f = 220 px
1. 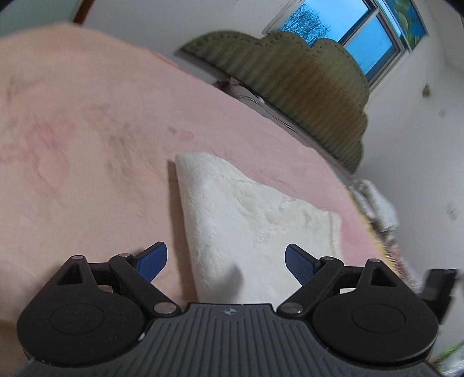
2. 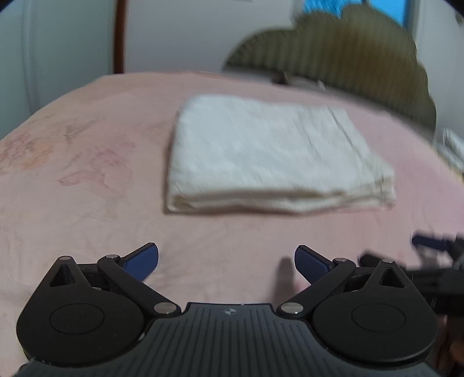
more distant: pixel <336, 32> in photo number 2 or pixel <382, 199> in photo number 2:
pixel <336, 32> in photo number 2
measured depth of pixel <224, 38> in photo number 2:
117.6cm
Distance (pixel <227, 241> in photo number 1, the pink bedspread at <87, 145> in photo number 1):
16.9cm
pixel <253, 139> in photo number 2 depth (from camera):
26.0cm
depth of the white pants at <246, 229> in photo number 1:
22.8cm
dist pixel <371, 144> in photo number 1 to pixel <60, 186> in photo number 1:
264.3cm
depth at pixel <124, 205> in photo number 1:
17.8cm
